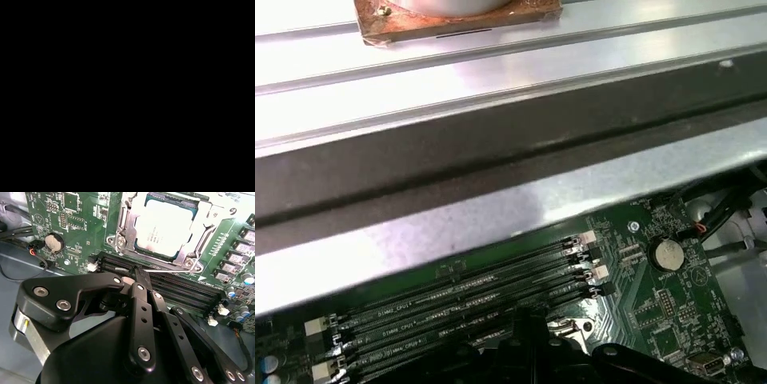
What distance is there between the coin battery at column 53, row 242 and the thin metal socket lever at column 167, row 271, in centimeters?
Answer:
13.3
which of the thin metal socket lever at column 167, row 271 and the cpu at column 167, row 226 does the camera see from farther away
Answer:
thin metal socket lever
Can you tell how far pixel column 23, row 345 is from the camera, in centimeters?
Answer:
8.2
